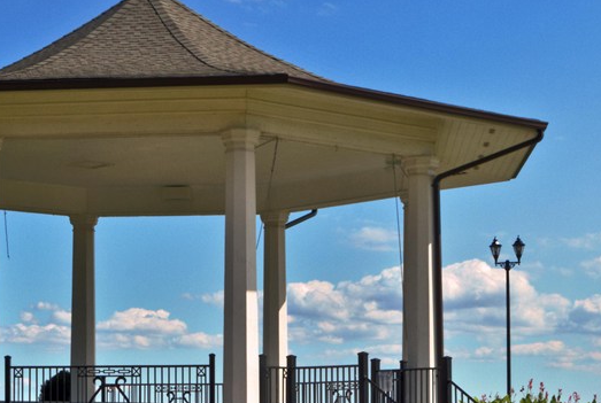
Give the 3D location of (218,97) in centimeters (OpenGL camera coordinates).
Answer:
(-111, 141, -1785)

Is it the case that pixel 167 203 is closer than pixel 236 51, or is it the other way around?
pixel 236 51

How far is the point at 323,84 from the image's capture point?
17.5m

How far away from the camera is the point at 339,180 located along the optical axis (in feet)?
78.5

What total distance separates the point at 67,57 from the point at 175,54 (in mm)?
1573

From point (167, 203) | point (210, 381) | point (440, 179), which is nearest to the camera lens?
point (210, 381)

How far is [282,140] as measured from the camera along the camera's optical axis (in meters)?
19.2

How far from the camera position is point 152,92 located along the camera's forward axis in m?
17.8

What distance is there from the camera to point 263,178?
77.9ft

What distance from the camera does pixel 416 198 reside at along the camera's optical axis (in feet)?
66.4

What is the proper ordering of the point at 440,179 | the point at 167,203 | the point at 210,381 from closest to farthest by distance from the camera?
1. the point at 210,381
2. the point at 440,179
3. the point at 167,203

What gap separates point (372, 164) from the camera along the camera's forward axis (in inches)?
886

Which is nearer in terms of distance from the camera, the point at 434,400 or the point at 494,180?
the point at 434,400

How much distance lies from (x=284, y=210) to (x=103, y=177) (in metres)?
3.55

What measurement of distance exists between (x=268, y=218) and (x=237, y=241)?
720 centimetres

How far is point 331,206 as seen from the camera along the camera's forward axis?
81.6ft

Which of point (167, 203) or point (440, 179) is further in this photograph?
point (167, 203)

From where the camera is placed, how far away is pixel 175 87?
17.5m

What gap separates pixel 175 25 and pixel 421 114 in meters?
4.25

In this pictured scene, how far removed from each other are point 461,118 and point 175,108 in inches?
166

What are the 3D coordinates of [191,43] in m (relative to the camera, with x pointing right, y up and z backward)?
(-1.64, 2.38, -19.83)

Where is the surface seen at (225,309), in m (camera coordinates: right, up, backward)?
(-1.03, -1.49, -18.02)

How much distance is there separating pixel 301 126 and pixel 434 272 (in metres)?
3.69
